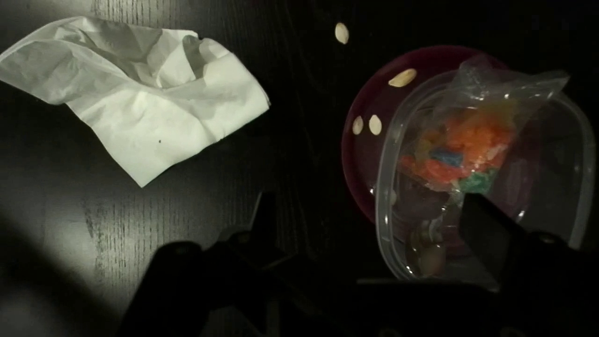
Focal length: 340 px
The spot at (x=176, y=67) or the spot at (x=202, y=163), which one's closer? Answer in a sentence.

Depth-wise, of the spot at (x=202, y=163) and the spot at (x=176, y=67), the nearer is the spot at (x=176, y=67).

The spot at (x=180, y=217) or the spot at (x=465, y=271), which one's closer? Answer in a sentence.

Depth-wise, of the spot at (x=465, y=271) and the spot at (x=180, y=217), the nearer is the spot at (x=465, y=271).

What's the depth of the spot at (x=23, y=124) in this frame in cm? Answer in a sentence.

Along the camera's viewing axis, the spot at (x=23, y=124) is 32.2 cm out.

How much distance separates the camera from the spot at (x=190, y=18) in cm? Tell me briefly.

The scene depth at the spot at (x=190, y=18) is 31.4 cm.

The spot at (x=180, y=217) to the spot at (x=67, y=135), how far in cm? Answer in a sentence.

The distance separating the spot at (x=180, y=217) and the spot at (x=67, y=135) is roughly 13.0 cm.

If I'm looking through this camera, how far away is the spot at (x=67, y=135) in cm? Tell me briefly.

The spot at (x=67, y=135) sits 32.4 cm from the camera.

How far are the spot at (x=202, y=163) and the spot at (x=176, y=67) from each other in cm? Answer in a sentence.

In the real scene, the spot at (x=202, y=163) and the spot at (x=176, y=67) are separated by 9.5 cm, point to point.

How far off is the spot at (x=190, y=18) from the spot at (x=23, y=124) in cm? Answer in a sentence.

The distance from the spot at (x=23, y=124) to the spot at (x=190, y=18) is 18.6 cm.

